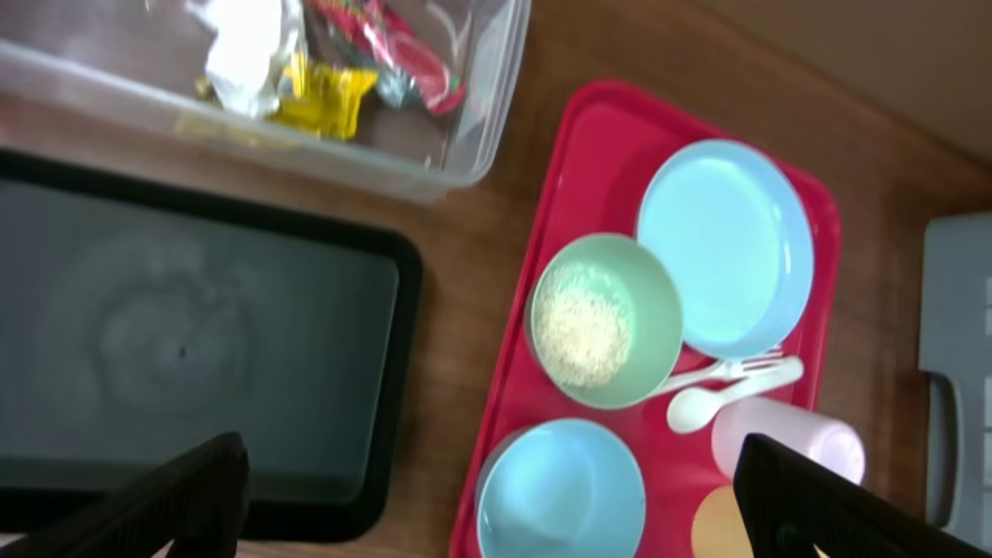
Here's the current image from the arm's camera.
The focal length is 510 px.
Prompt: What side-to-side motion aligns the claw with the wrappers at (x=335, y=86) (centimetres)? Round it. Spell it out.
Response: left ten centimetres

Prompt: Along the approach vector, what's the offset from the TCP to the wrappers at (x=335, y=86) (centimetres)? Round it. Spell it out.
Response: twenty-seven centimetres

